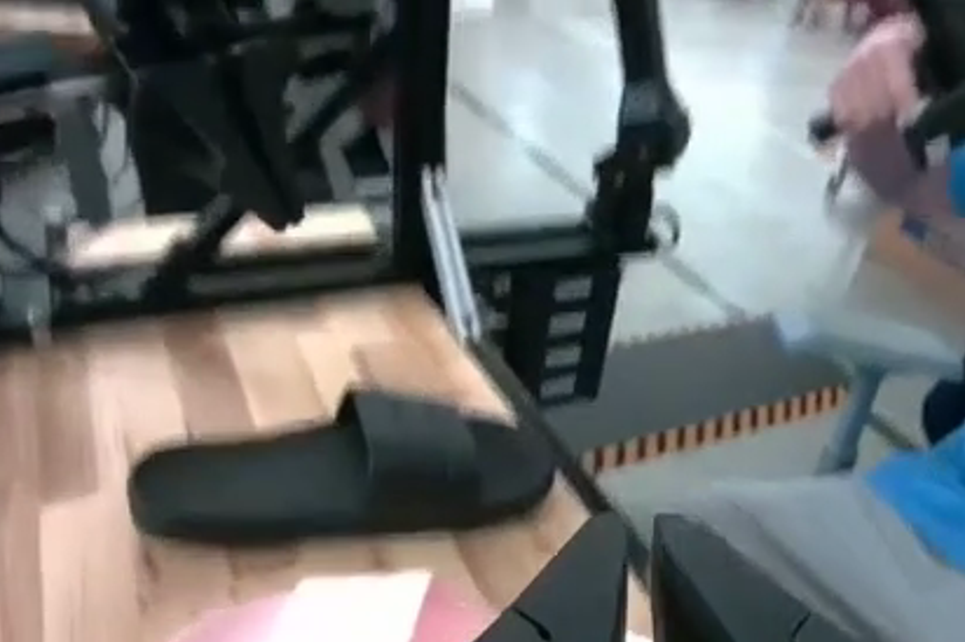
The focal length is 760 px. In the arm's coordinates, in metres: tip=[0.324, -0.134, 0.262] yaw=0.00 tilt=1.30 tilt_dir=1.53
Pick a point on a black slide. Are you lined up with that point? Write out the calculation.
Black slide: at (401, 469)
Going straight down, the gripper lands: below the image
Gap right in the image: about -0.089 m
Gap up in the image: about 0.271 m
Image right, in the arm's axes = (cos(yaw), sin(yaw)) = (cos(0.00), sin(0.00)) = (1.000, 0.000)
Image up, in the arm's axes = (-sin(yaw), cos(yaw)) = (0.000, 1.000)
Move = gap right * image right + gap up * image up = -0.089 * (1.000, 0.000) + 0.271 * (0.000, 1.000) = (-0.089, 0.271) m
New position = tip + move = (0.324, -0.134) + (-0.089, 0.271) = (0.235, 0.137) m
Distance to move = sqrt((-0.089)^2 + 0.271^2) = 0.285 m
Lined up (within 0.02 m)? 0.285 >= 0.02, so no
